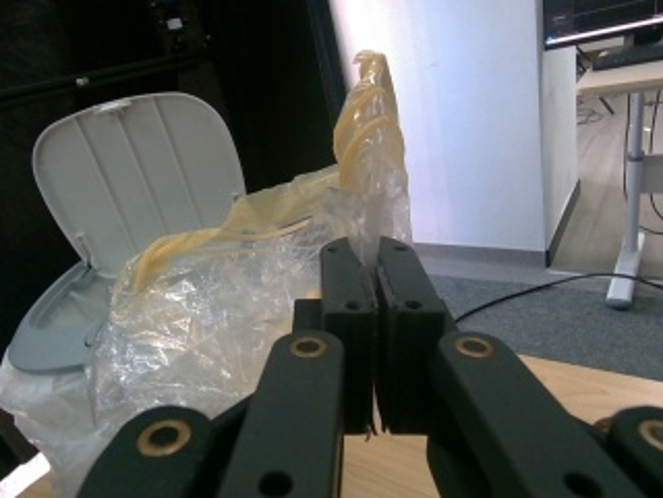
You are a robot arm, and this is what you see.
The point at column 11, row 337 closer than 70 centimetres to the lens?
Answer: no
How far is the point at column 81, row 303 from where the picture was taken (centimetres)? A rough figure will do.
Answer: about 37 centimetres
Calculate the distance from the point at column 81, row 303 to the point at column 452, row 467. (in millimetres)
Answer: about 380 millimetres
